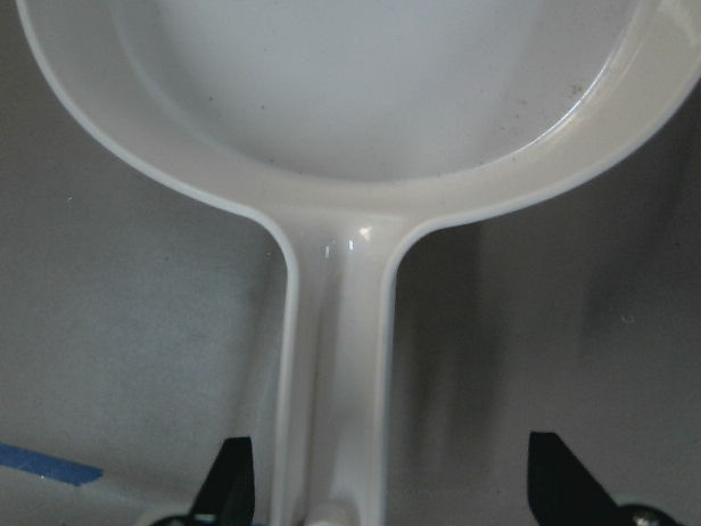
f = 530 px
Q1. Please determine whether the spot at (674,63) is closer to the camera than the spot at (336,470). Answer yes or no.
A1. No

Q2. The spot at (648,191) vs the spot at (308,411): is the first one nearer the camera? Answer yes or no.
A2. No

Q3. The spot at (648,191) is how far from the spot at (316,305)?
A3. Best guess: 5.4 inches.

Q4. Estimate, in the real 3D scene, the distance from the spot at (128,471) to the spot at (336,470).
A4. My estimate is 4.9 inches.

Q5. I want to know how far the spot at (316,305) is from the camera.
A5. Maybe 6.1 inches.

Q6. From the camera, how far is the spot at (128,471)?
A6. Its depth is about 8.8 inches.

